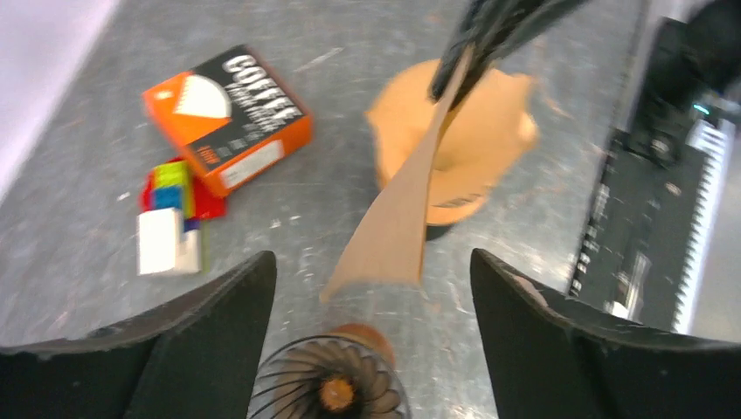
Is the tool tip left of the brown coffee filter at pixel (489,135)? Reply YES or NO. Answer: YES
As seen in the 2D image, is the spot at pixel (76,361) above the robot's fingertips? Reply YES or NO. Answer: NO.
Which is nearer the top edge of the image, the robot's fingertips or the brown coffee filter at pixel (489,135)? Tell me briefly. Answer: The brown coffee filter at pixel (489,135) is nearer the top of the image than the robot's fingertips.
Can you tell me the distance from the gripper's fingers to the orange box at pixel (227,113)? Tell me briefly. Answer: The orange box at pixel (227,113) lies roughly 34.4 cm from the fingertips.
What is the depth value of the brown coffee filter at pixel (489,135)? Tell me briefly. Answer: Along the camera's viewing axis, the brown coffee filter at pixel (489,135) is 27.1 cm out.
